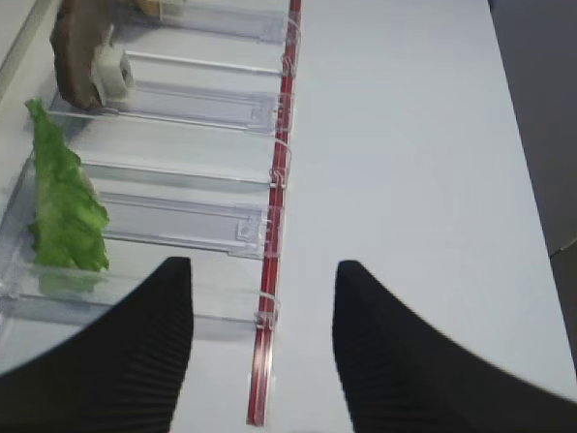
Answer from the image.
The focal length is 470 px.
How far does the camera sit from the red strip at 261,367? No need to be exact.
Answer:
0.29 m
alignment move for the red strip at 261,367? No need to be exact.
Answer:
0.00 m left, then 0.15 m down
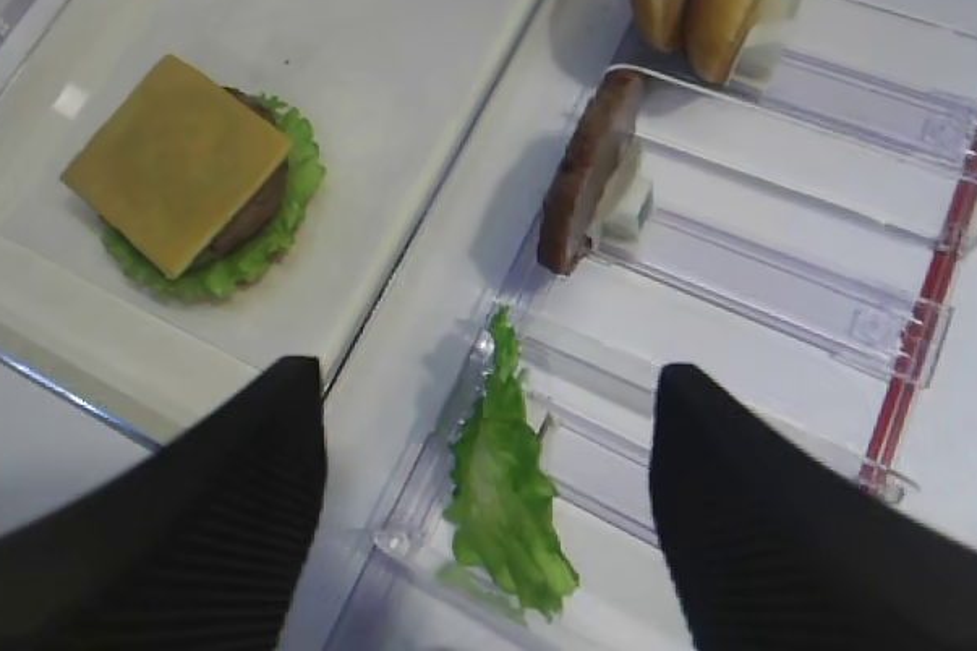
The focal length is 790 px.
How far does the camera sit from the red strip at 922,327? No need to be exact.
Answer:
0.35 m
